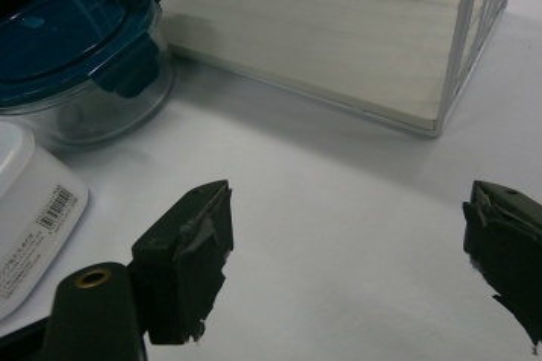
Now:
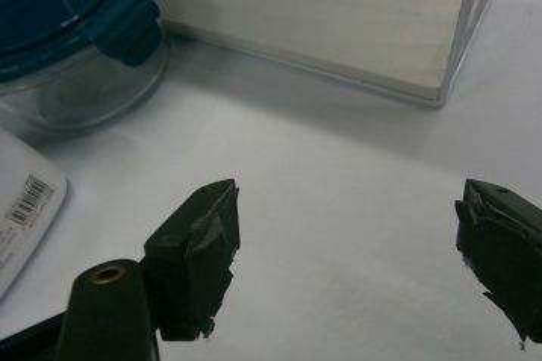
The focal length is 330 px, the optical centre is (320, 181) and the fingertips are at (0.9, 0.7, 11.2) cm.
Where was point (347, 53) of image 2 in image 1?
[348, 84]
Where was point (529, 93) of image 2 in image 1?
[525, 125]
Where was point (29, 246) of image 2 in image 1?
[54, 248]
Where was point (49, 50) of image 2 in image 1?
[68, 76]
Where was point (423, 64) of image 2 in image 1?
[421, 96]
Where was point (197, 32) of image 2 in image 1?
[202, 57]
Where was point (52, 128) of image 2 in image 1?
[68, 142]
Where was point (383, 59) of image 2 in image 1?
[382, 91]
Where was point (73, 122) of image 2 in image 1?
[89, 136]
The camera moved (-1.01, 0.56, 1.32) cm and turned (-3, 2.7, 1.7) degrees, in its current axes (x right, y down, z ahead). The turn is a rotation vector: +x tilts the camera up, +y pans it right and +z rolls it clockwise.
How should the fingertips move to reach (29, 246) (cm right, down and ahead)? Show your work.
In image 1: (54, 248)
Lens distortion: small
Without the rotation = (54, 248) rotated by (3, -2.7, -1.7) degrees = (32, 241)
Disparity in y = 241 - 246 = -5 px, too small to triangulate
Estimated depth ≈ 18.8 cm
Right of the camera = (x - centre x) · depth / focal length = (29 - 320) · 18.8 / 330 = -16.6 cm
Down from the camera = (y - centre y) · depth / focal length = (246 - 181) · 18.8 / 330 = 3.7 cm
Offset = (right, down, depth) - fingertips = (-16.6, 3.7, 18.8) - (0.9, 0.7, 11.2) = (-17.5, 3.0, 7.6) cm
Between the fingers? no
